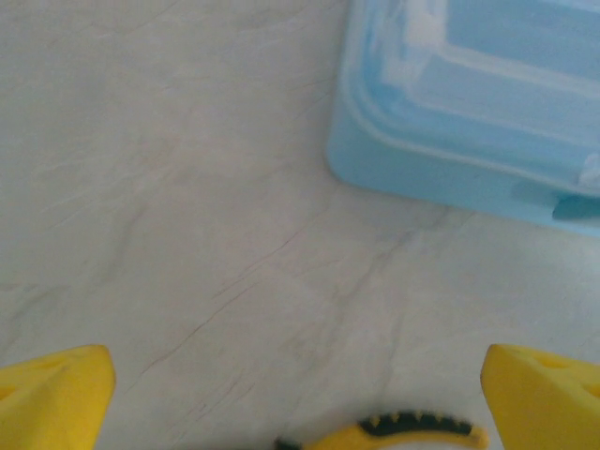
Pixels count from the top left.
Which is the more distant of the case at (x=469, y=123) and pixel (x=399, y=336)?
pixel (x=399, y=336)
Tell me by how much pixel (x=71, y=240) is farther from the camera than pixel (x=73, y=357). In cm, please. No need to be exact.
9 centimetres
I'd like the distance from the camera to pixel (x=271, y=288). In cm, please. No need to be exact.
18 centimetres
